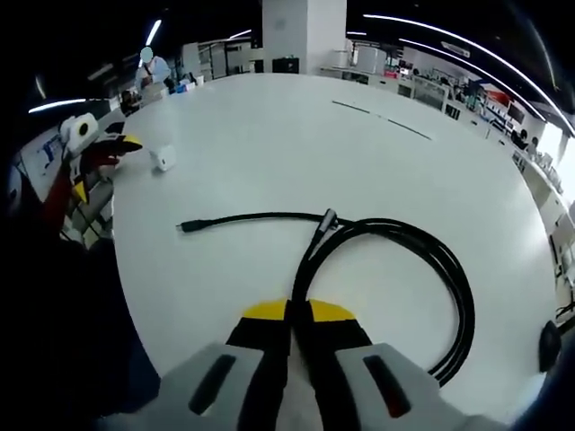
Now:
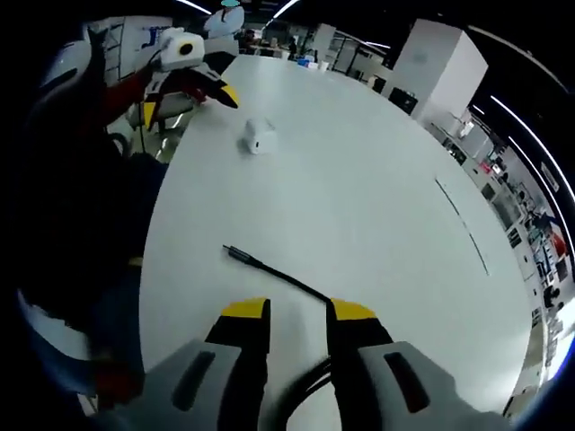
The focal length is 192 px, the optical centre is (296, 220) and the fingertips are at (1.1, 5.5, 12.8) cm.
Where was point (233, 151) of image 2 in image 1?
[152, 178]
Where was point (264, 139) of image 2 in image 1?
[166, 154]
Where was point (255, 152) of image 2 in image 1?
[165, 168]
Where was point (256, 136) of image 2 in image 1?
[159, 156]
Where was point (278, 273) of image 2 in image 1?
[228, 218]
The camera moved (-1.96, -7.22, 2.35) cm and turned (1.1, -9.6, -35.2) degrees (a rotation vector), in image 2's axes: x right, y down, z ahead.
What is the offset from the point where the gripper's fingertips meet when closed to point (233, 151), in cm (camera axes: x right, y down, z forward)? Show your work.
Match in image 1: (152, 178)
Lens distortion: too large to triangulate
Depth by eye ≈ 24.5 cm
Right of the camera ≈ -8.8 cm
Down from the camera ≈ -9.7 cm
Offset = (right, down, depth) - fingertips = (-8.8, -9.7, 24.5) - (1.1, 5.5, 12.8) = (-9.9, -15.2, 11.7) cm
If I closed now, would that point be between the fingertips? no
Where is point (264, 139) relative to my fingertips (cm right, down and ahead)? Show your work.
Match in image 1: (166, 154)
Lens distortion: too large to triangulate
Depth by eye ≈ 23.4 cm
Right of the camera ≈ -4.2 cm
Down from the camera ≈ -10.7 cm
Offset = (right, down, depth) - fingertips = (-4.2, -10.7, 23.4) - (1.1, 5.5, 12.8) = (-5.3, -16.2, 10.6) cm
If I closed now, would that point be between the fingertips? no
